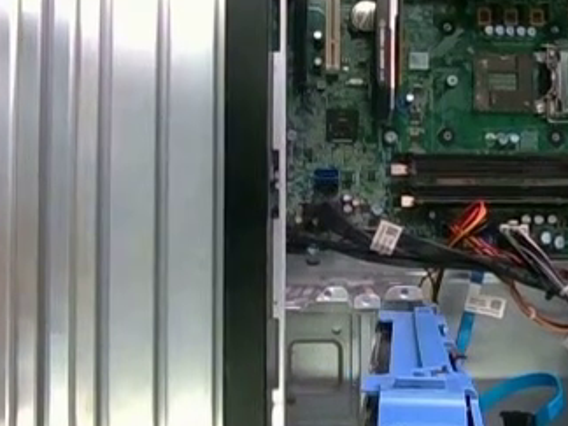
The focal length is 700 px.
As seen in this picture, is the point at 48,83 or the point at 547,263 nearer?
the point at 547,263

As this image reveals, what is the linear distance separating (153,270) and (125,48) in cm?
15.5

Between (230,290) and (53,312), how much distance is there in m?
0.23

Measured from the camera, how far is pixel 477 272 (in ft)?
1.35

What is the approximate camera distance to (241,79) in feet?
1.03

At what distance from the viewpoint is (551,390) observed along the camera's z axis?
0.47 m

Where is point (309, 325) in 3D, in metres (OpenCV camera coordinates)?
(0.018, 0.077, 0.479)

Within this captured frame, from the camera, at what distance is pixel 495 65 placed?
46.0 cm

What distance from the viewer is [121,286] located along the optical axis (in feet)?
1.62

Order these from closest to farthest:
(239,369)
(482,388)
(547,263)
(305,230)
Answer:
1. (239,369)
2. (547,263)
3. (305,230)
4. (482,388)

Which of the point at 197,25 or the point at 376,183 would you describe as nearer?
the point at 376,183

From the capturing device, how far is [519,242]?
1.374 ft

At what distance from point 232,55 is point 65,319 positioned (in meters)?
0.26

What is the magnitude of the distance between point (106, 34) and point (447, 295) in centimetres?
29.5

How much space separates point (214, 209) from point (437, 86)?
0.17m

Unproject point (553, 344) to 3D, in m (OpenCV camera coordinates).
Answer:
(0.189, 0.093, 0.470)

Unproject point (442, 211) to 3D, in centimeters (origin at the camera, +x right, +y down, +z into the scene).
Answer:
(10.6, -0.1, 45.4)

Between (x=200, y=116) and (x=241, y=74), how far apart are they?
0.18 m

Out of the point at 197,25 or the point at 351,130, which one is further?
the point at 197,25

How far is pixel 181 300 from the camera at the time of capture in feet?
1.61

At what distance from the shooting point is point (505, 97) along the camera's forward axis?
45.8cm

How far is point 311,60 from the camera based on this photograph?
466 mm

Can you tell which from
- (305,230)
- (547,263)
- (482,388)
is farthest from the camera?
(482,388)
